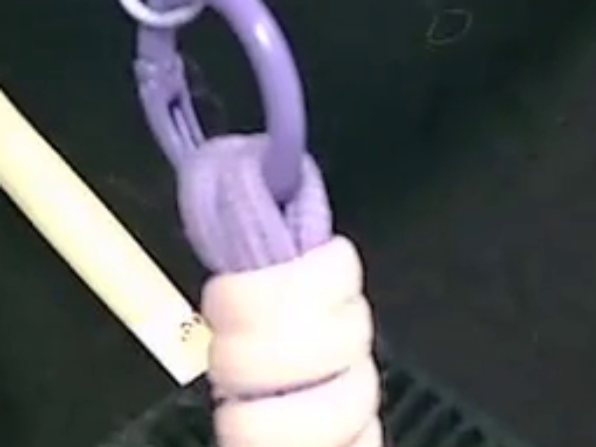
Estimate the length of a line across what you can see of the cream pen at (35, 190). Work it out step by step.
True size ≈ 1.1 cm
Endpoints: (18, 205), (66, 163)
Size in pixels = √((66 - 18)² + (205 - 163)²) = 64 px
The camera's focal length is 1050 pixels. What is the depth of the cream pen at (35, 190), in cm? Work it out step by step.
Distance = focal length · true size / size in pixels = 1050 · 1.1 / 64 = 18.0 cm
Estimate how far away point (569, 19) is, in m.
0.239
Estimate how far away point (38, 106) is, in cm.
18.7
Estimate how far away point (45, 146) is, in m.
0.185
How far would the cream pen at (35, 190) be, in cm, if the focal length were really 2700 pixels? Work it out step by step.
Distance = focal length · true size / size in pixels = 2700 · 1.1 / 64 = 46.4 cm
